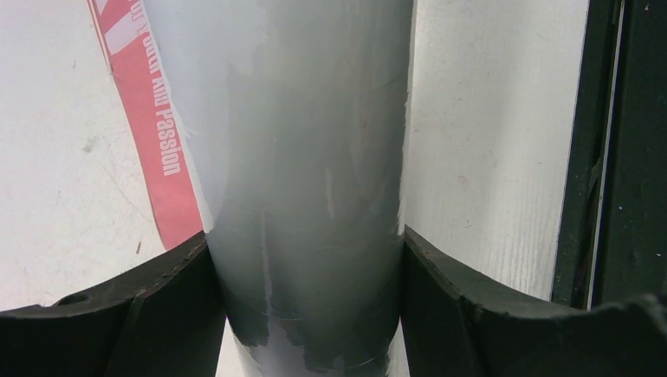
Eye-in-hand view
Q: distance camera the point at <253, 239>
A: 3.6 inches
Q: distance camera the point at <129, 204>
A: 14.4 inches
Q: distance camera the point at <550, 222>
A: 10.4 inches
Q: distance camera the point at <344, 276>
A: 3.8 inches
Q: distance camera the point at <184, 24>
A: 2.8 inches
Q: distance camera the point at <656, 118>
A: 10.0 inches
